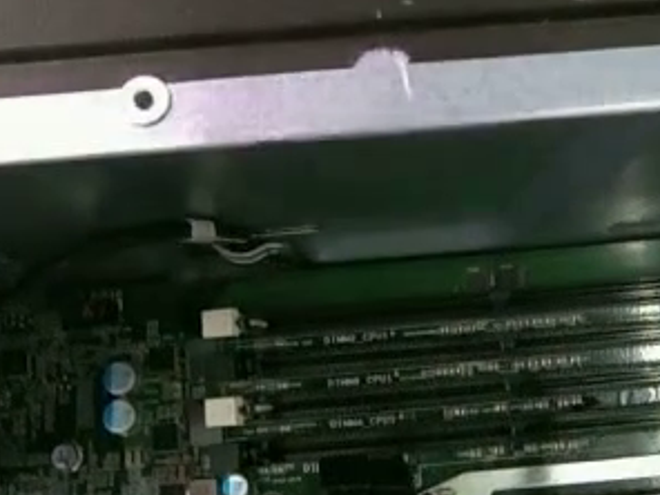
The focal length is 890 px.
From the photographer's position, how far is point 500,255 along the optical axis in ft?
0.734

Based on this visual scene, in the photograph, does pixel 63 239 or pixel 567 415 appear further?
pixel 567 415

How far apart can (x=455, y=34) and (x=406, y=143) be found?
0.012 meters

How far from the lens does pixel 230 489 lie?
21.4cm

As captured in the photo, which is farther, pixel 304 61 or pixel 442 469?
pixel 442 469

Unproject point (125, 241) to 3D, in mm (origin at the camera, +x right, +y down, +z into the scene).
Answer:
(-40, -1, 173)

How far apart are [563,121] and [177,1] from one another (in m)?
0.039

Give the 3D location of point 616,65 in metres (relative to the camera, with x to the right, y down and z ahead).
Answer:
(0.028, -0.017, 0.084)

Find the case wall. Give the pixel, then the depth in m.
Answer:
[273, 88], 0.083 m

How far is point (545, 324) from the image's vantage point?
0.228m

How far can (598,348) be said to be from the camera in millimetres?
227

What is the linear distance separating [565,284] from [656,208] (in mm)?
36

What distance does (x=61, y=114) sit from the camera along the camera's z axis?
3.25 inches

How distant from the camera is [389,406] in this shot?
8.83 inches

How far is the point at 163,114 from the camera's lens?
83mm

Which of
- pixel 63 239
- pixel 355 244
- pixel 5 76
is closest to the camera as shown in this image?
pixel 5 76

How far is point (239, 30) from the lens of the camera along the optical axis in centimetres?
8.4

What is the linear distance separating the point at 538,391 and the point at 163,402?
9.3 centimetres
